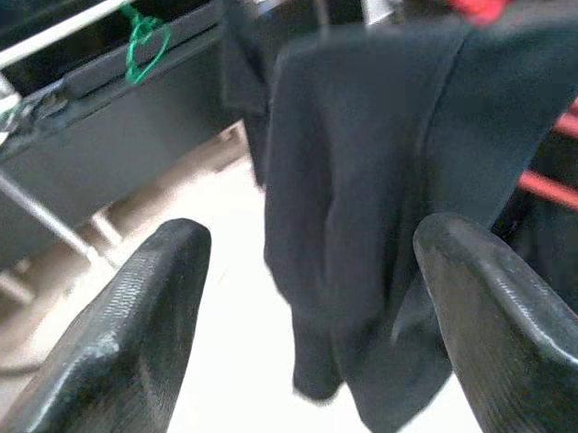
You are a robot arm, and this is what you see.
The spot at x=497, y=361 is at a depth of 7 cm.
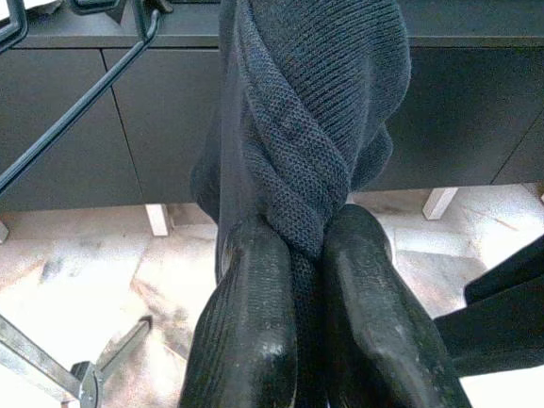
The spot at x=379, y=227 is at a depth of 8 cm.
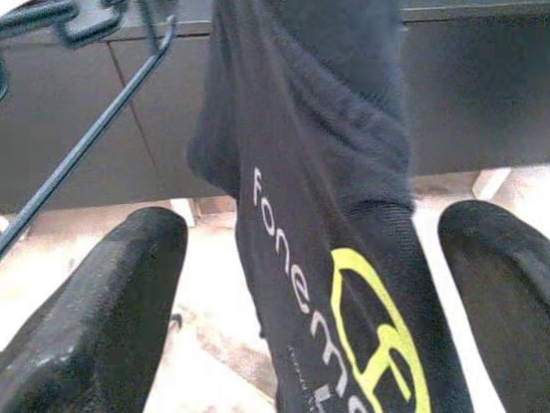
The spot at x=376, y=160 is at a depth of 9 cm.
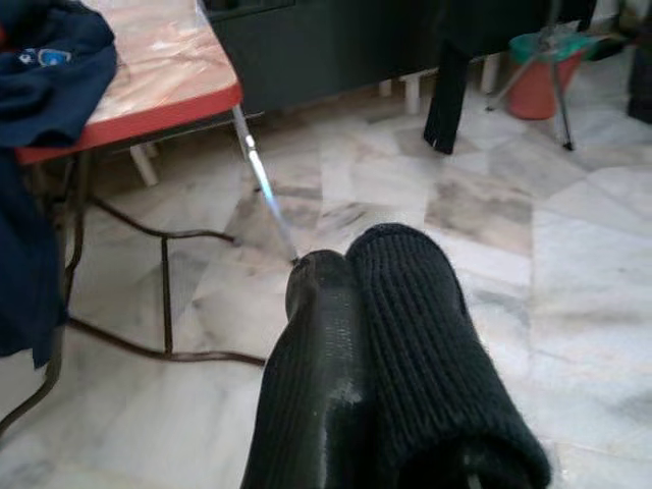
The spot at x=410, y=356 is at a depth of 6 cm.
